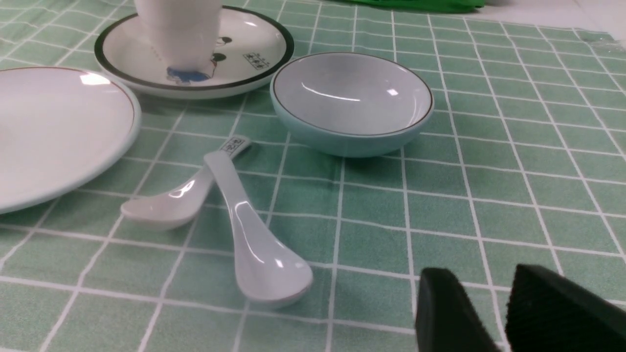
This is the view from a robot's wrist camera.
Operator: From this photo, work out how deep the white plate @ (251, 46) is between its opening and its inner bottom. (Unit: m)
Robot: 0.018
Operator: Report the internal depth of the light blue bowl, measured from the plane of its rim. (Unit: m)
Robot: 0.044
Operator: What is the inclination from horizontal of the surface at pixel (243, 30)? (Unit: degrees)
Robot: 24
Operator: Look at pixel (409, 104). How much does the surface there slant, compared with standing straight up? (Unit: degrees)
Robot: 18
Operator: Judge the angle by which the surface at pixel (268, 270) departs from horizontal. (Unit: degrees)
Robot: 27
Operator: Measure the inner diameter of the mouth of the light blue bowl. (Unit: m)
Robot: 0.122
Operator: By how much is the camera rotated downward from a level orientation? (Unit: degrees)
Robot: 41
